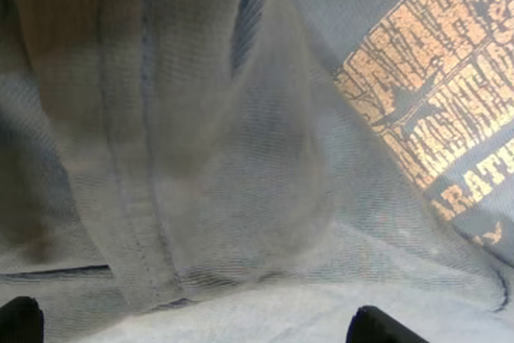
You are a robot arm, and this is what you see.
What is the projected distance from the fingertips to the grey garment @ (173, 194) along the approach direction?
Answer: 0.9 cm
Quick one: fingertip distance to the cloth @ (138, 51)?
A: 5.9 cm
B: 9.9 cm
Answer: A
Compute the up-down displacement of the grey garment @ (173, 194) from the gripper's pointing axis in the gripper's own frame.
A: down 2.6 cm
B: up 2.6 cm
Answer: B
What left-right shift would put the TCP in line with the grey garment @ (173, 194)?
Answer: left 0.4 cm
